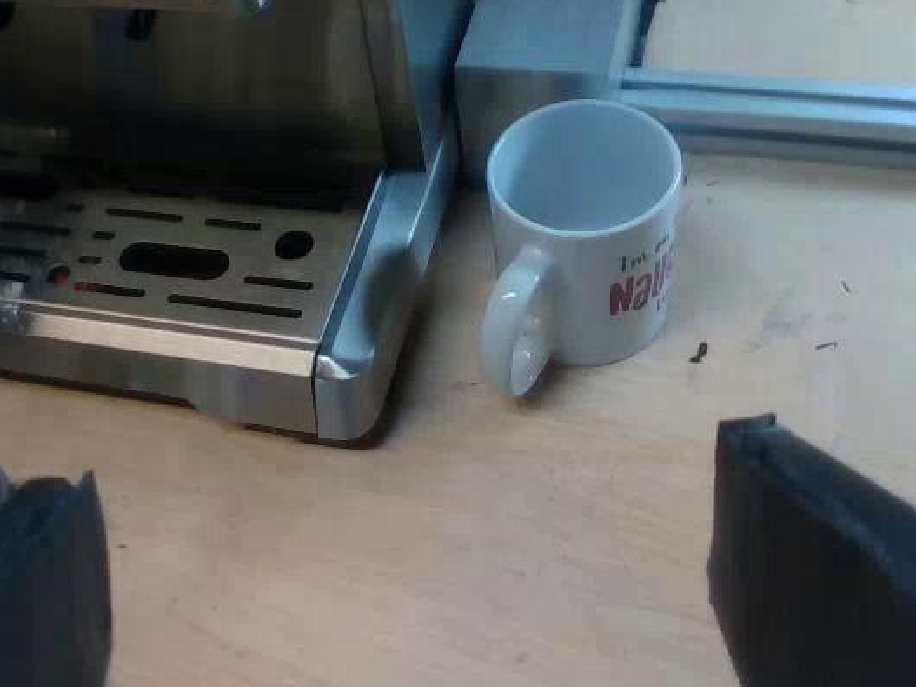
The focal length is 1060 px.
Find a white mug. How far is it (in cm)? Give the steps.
Position in the image: (586, 174)
Endpoints: (578, 364), (587, 102)
Span in pixels = sqrt((587 - 578)^2 + (364 - 102)^2) = 262 px
True span: about 12.0 cm
Distance = focal length * true span / span in pixels = 1060 * 12.0 / 262 = 48.5 cm
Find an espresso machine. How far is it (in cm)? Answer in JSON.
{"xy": [134, 146], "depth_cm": 56.1}
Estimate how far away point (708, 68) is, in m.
0.61
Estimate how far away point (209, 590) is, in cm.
45.9
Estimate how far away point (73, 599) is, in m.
0.10
